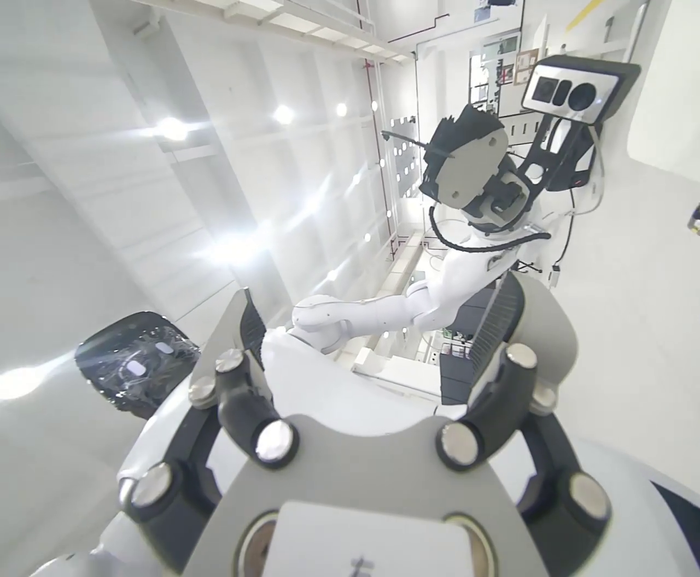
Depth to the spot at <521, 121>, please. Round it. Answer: 293 cm.
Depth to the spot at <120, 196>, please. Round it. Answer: 351 cm.
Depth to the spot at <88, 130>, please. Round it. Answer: 316 cm.
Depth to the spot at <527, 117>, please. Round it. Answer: 288 cm.
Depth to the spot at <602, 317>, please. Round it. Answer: 192 cm.
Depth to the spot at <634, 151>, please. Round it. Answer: 40 cm.
